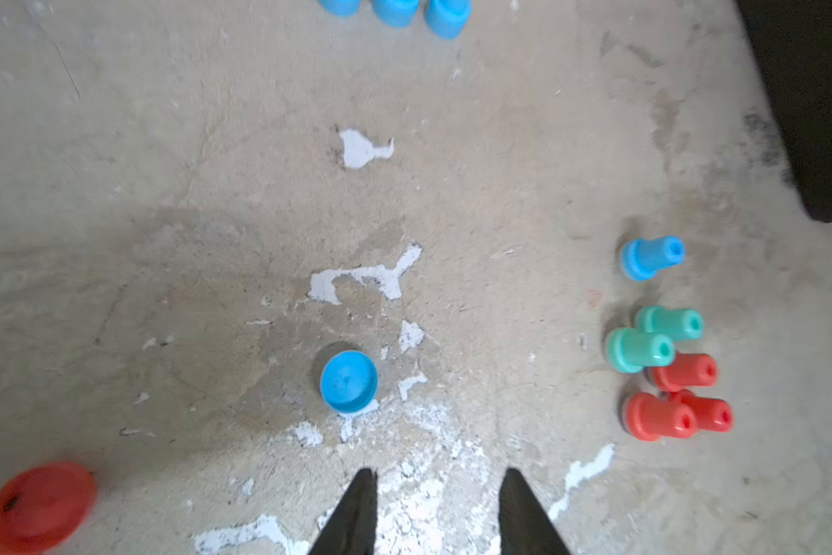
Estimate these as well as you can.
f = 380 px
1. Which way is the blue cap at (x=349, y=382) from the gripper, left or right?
Left.
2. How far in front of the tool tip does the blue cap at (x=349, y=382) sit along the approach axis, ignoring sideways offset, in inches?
Approx. 3in.
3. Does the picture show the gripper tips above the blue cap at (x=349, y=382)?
No.
